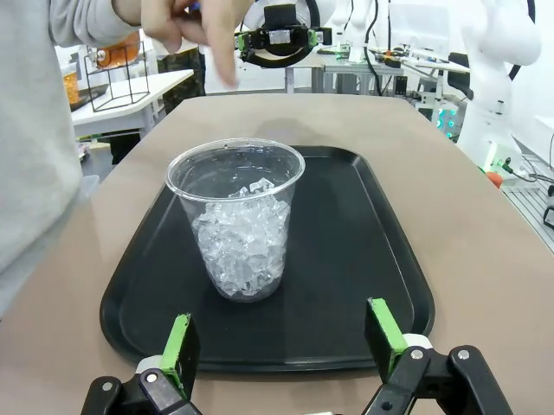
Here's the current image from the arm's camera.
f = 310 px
How far is point (527, 170) away from the cup @ (235, 220)? I need it in meters. Format: JSON
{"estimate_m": 0.765}
I'm trying to tell which is farther from the camera, the cup @ (235, 220) or point (524, 143). Format: JSON
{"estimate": "point (524, 143)"}
How far does point (379, 339) sit from point (305, 402)? I need it in meters. Format: JSON
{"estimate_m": 0.091}
Point (305, 402) vs point (97, 333): is the first one farther from the camera? Format: JSON
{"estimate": false}
Which is closer to where the photo was taken from, point (379, 339) or point (190, 90)? Format: JSON
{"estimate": "point (379, 339)"}
